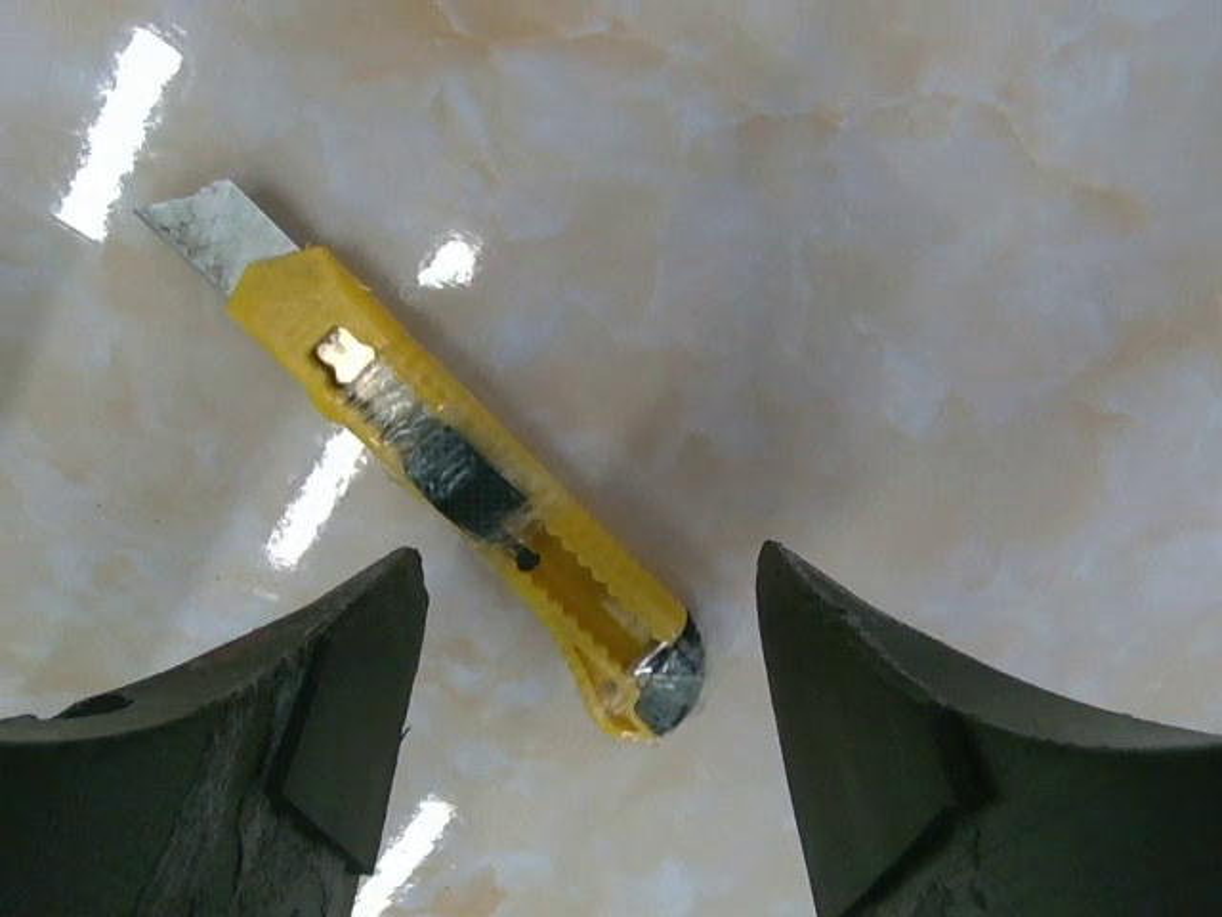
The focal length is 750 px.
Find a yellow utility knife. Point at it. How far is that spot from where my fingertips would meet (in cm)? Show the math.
Where the fingertips would meet: at (592, 566), depth ≈ 14.9 cm
Yellow utility knife: at (625, 635), depth ≈ 16.1 cm
Forward = object depth − fingertip depth = 16.1 − 14.9 = 1.2 cm
Right of the fingertips ≈ 0.7 cm
Down from the fingertips ≈ 1.6 cm
Distance = √(forward² + right² + down²) = √(1.2² + 0.7² + 1.6²) = 2.1 cm
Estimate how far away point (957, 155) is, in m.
0.143
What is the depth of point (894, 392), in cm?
15.7
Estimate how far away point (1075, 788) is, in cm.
5.1
